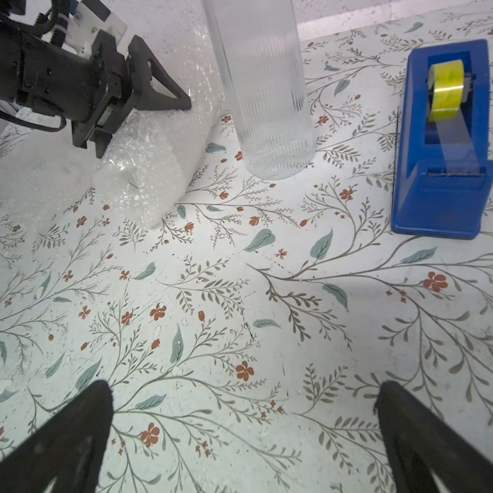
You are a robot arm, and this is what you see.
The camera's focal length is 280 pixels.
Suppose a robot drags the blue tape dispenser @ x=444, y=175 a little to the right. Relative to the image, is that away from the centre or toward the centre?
Away from the centre

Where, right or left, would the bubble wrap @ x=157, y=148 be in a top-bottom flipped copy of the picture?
Left

